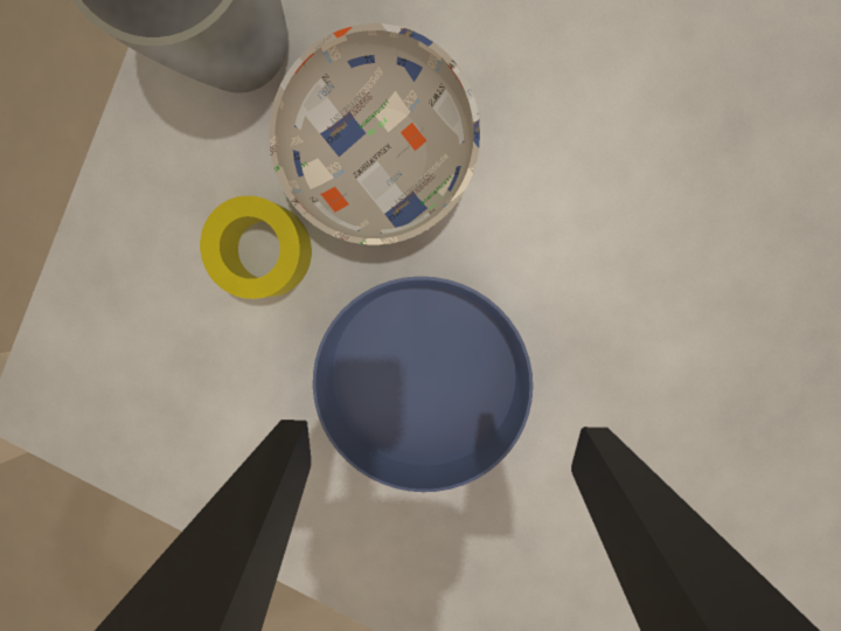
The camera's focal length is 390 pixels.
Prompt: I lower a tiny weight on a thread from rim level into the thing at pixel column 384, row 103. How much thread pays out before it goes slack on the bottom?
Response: Approximately 1.1 in.

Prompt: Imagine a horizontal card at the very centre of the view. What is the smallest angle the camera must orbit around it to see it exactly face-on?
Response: Approximately 6 degrees.

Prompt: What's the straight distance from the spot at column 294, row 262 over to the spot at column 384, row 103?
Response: Approximately 3.8 in.

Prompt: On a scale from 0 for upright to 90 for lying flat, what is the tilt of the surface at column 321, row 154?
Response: Approximately 57 degrees.

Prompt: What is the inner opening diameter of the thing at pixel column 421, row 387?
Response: Approximately 4.3 in.

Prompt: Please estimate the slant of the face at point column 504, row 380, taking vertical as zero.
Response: Approximately 90 degrees.

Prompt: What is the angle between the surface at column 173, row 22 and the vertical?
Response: Approximately 16 degrees.

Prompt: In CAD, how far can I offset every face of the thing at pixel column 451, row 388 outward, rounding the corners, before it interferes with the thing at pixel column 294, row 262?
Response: Approximately 1.2 in.

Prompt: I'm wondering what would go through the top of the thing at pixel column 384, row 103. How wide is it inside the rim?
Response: Approximately 3.7 in.

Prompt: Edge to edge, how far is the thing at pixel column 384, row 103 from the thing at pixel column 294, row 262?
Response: Approximately 0.4 in.

